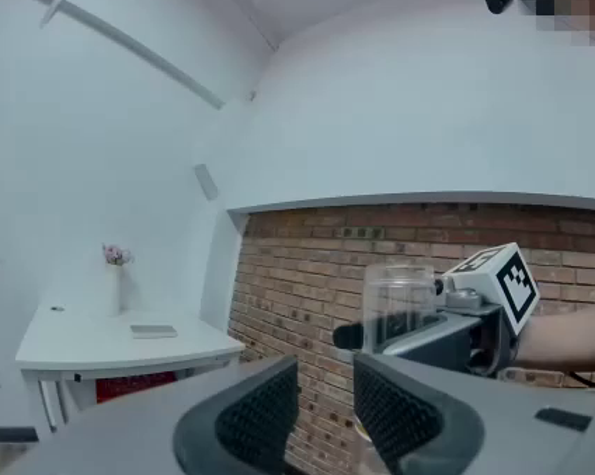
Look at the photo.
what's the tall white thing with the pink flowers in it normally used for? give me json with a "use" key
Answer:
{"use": "holding and displaying flowers"}
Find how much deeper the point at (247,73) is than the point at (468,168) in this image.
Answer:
by 89.4 cm
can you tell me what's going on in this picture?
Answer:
it's a gripper's view of a white room with a brick wall section, a white table with flowers on it, and a second device with a patterned marker cube next to a clear cup.
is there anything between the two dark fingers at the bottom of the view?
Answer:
no, the gap between those two fingers looks empty.
